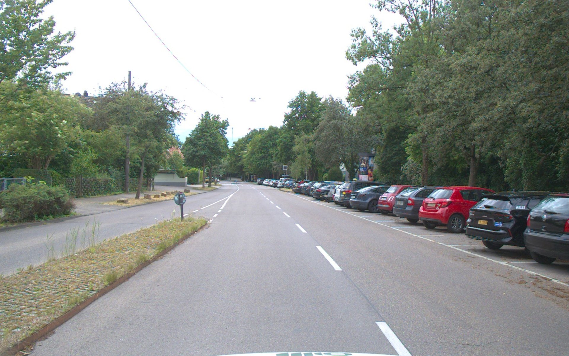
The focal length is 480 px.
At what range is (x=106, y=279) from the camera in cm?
672

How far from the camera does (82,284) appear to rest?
6.33 metres

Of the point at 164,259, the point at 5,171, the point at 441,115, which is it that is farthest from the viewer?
the point at 5,171

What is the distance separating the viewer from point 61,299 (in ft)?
17.6

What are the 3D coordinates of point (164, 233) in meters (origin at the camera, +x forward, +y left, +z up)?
(12.12, 3.17, -1.42)

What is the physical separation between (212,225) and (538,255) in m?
9.79

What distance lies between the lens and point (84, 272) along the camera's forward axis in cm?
705

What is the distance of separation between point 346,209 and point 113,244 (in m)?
18.5

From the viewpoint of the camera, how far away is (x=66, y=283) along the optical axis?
6.33 meters

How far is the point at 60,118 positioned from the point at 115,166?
47.8 ft

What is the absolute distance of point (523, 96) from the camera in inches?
483

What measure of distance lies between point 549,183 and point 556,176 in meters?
1.93

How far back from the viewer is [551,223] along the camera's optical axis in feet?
29.8

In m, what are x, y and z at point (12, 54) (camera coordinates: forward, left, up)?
(13.76, 7.96, 3.30)

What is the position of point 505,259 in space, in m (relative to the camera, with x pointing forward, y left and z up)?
(10.40, -4.70, -1.74)

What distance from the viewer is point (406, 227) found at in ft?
56.3

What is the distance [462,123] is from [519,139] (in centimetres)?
442

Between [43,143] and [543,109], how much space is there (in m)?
20.6

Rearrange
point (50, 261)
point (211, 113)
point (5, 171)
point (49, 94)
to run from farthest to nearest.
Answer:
point (211, 113)
point (5, 171)
point (49, 94)
point (50, 261)

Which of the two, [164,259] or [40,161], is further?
[40,161]

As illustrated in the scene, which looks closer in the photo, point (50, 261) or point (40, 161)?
point (50, 261)

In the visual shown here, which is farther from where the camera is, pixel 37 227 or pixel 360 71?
pixel 360 71

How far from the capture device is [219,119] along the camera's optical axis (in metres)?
72.5
